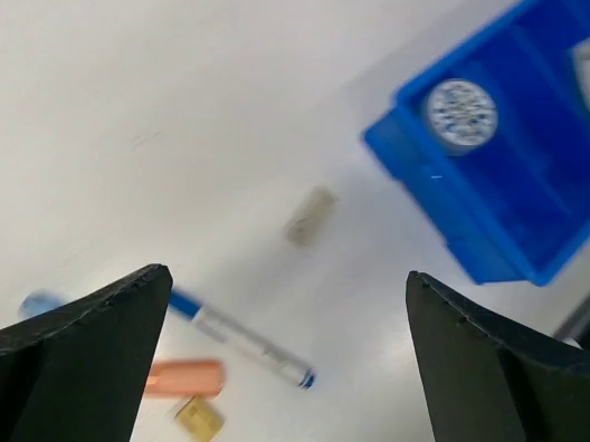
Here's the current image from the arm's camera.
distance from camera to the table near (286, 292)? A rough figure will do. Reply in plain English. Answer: The table near (286, 292) sits 38 cm from the camera.
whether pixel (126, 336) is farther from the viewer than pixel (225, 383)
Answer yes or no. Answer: no
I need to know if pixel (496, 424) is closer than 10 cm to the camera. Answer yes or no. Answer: yes
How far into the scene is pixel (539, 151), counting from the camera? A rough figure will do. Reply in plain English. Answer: In camera coordinates, pixel (539, 151) has a depth of 46 cm.
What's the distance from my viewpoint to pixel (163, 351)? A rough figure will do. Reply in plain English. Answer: Pixel (163, 351) is at a depth of 35 cm.
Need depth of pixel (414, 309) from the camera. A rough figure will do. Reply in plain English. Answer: The distance between the lens and pixel (414, 309) is 14 cm.
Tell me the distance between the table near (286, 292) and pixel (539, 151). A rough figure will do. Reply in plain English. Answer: Measured in 3D, the distance from the table near (286, 292) to pixel (539, 151) is 31 cm.
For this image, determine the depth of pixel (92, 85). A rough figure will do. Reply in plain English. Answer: Pixel (92, 85) lies at roughly 38 cm from the camera.
